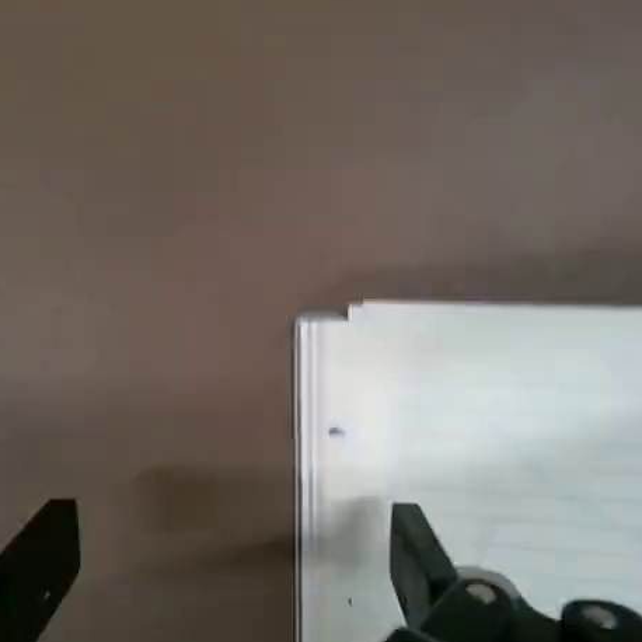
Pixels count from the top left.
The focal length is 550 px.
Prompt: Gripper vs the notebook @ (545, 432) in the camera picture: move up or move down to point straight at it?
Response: up

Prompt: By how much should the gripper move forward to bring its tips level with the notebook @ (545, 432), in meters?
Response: 0.009

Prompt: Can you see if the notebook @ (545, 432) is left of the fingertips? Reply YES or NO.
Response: NO

